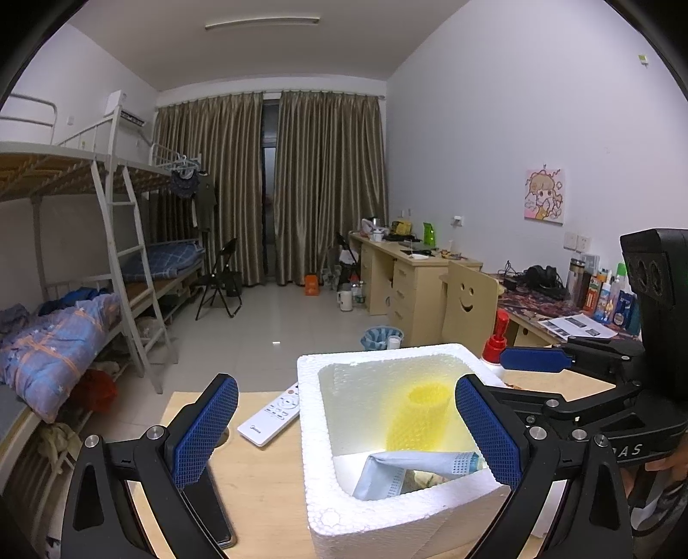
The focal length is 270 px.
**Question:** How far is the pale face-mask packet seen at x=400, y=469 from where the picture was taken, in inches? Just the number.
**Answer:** 7

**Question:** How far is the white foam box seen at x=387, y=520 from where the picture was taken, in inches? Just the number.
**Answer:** 4

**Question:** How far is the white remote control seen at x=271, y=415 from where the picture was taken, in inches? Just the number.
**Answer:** 14

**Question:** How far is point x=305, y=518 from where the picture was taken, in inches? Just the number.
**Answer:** 8

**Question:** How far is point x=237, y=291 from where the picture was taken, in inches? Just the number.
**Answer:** 115

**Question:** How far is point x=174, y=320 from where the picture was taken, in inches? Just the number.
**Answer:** 91

